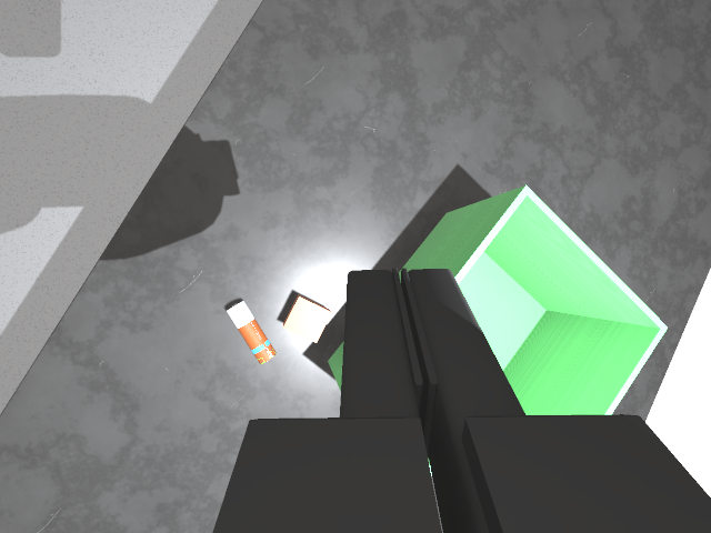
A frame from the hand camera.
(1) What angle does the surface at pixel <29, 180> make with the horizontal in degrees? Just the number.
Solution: 0
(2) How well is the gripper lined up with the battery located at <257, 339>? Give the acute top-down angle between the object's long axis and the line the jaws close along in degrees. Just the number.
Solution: 60
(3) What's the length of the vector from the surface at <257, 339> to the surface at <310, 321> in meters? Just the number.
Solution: 0.061
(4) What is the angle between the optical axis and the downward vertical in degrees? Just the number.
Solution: 11
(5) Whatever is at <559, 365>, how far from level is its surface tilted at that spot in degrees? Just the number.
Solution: 90
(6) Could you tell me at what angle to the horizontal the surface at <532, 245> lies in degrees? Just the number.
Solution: 90
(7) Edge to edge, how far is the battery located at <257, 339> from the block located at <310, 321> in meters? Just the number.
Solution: 0.023
